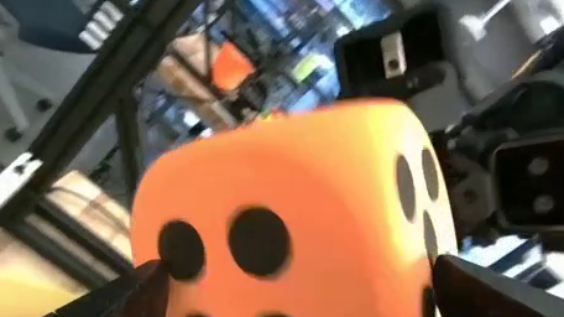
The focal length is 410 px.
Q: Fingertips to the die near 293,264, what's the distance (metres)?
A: Distance is 0.008 m.
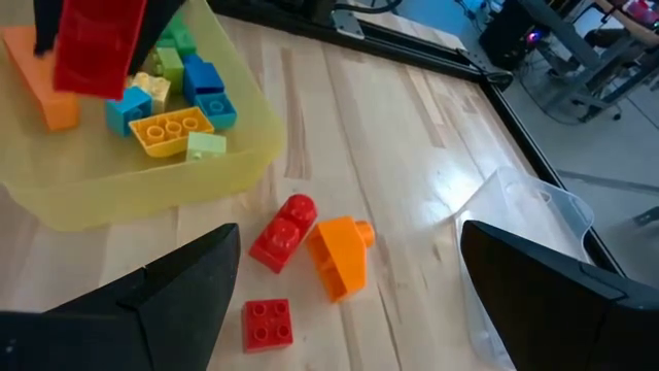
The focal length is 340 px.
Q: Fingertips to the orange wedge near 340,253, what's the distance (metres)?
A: Distance is 0.176 m.
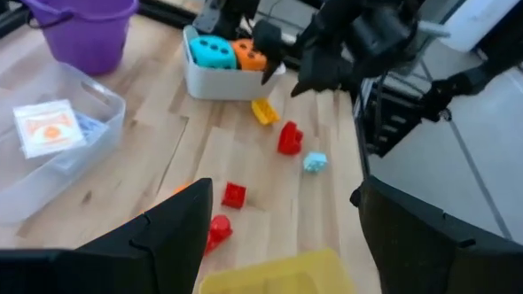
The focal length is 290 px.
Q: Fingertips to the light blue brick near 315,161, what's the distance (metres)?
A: Distance is 0.425 m.
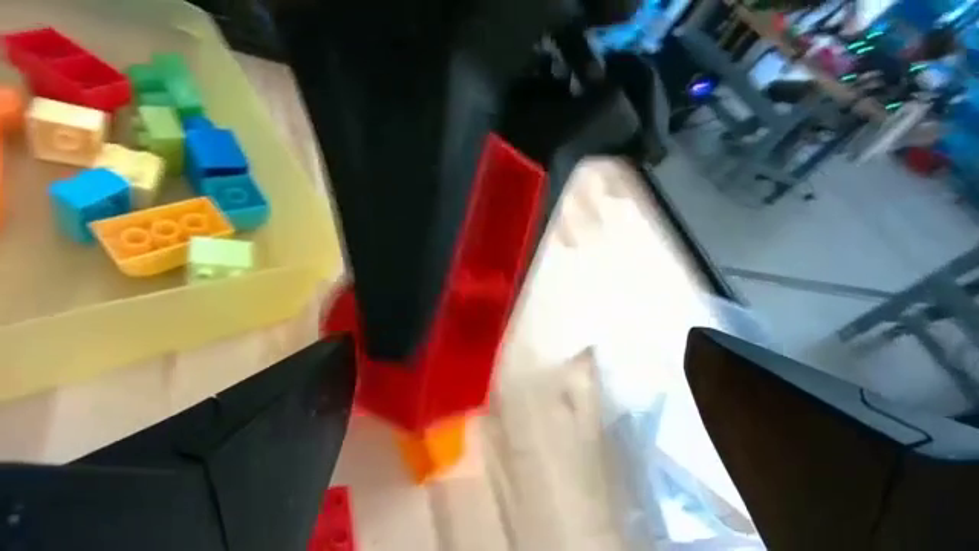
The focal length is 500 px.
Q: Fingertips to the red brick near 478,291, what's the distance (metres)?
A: Distance is 0.021 m.
